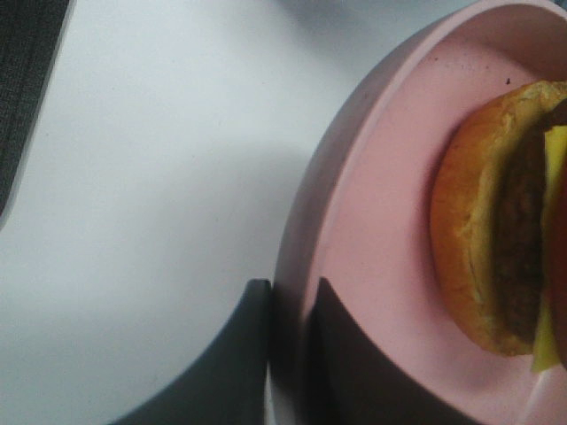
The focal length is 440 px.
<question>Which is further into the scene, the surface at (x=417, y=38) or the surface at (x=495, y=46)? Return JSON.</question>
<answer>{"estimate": "surface at (x=495, y=46)"}</answer>
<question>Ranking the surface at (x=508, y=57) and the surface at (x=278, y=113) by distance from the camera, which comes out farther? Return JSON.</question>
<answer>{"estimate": "surface at (x=278, y=113)"}</answer>
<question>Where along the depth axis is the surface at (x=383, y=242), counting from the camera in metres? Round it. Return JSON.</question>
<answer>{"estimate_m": 0.15}</answer>
